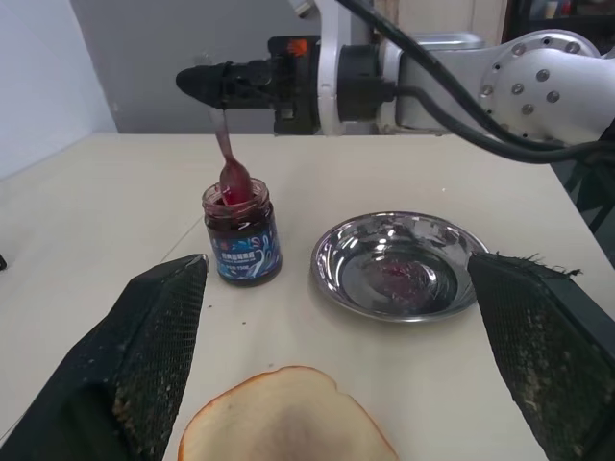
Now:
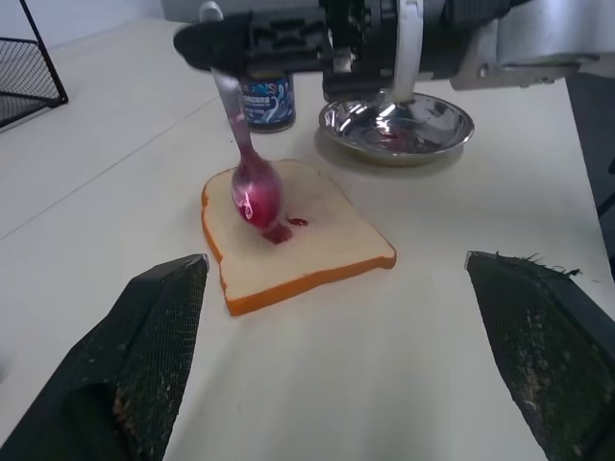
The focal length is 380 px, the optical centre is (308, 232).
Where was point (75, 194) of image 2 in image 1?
hidden
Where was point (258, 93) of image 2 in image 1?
[240, 250]
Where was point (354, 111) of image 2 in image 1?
[347, 246]
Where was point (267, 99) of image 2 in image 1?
[251, 254]
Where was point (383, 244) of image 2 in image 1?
out of view
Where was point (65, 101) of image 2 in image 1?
[4, 267]
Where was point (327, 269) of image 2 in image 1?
out of view
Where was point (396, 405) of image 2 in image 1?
out of view
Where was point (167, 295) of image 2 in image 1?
on the gripper
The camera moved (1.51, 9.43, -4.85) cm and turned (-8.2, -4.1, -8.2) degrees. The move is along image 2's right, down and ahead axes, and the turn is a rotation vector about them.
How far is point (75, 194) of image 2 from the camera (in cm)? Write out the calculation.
In image 1: hidden, so can't triangulate
Estimated depth ≈ 30.1 cm
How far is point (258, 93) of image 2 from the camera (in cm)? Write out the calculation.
In image 1: (240, 250)
Lens distortion: small
Corrected for the turn = (240, 250) rotated by (8.2, 4.1, 8.2) degrees = (269, 188)
Disparity in y = 188 - 93 = 95 px
Pixels from centre = 188 - 232 = -44 px
Depth = (focal length * move down - pixels from centre * move ahead) / disparity = (380 * 9.43 - (-44) * (-4.85)) / 95 = (3583.4 - 213.4) / 95 = 3370 / 95 = 35.5 cm
